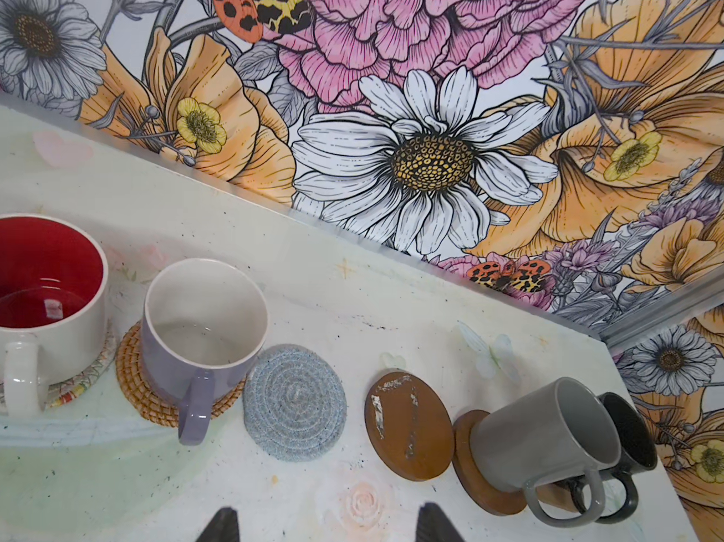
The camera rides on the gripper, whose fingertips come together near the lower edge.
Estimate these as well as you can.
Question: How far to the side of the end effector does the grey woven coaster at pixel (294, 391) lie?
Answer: Left 1.2 inches

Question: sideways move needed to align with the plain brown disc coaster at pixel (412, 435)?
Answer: Right 3.5 inches

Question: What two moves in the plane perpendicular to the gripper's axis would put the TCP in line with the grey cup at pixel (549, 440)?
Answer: Right 8.0 inches and down 6.4 inches

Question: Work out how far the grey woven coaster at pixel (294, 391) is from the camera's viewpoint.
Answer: 14.3 inches

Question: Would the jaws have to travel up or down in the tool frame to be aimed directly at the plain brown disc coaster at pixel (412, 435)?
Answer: Down

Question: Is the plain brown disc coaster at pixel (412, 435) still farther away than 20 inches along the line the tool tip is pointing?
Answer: No

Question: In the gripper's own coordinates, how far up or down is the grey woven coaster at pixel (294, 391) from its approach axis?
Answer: Down 5.4 inches

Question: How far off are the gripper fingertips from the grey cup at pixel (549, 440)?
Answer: 12.8 inches

